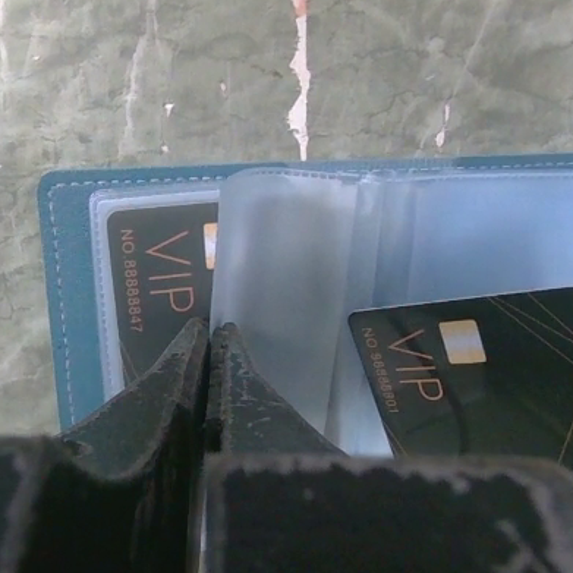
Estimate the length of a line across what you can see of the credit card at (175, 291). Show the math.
True span ≈ 2.2 cm
Edges: (115, 298), (210, 288)
Span in the image = √((210 − 115)² + (298 − 288)²) = 96 px
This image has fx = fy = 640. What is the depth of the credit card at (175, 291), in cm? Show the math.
Distance from the camera = focal length × true span / span in the image = 640 × 2.2 / 96 = 14.7 cm
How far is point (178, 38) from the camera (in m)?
0.143
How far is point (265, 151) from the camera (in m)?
0.153
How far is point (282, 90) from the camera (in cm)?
15.0
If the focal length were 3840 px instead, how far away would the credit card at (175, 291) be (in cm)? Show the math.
Distance from the camera = focal length × true span / span in the image = 3840 × 2.2 / 96 = 88.0 cm
